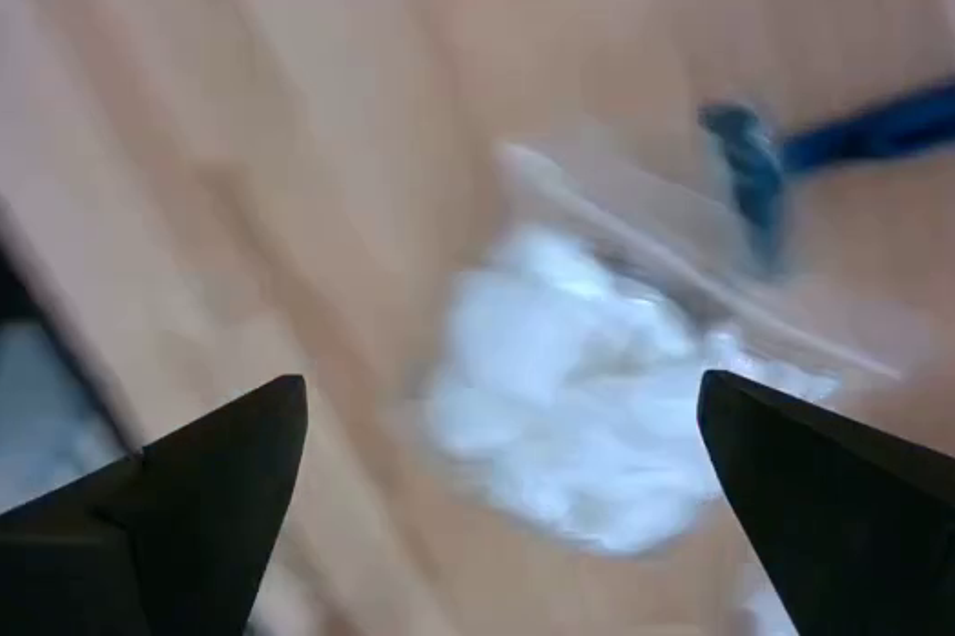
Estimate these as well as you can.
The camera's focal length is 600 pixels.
<question>Which way would a fan aimed from the slim blue stick near column 866, row 121 at the lumpy white packet near column 582, row 390 push the air, left or right as seen by the camera?</question>
<answer>Left.</answer>
<question>To swap the slim blue stick near column 866, row 121 and the lumpy white packet near column 582, row 390, which way should someone at the camera slide the lumpy white packet near column 582, row 390, left or right?</question>
<answer>Right.</answer>
<question>If y counts upward from the bottom of the image, does min(y of the lumpy white packet near column 582, row 390, y of the slim blue stick near column 866, row 121) equal the y of the lumpy white packet near column 582, row 390?</question>
<answer>Yes.</answer>
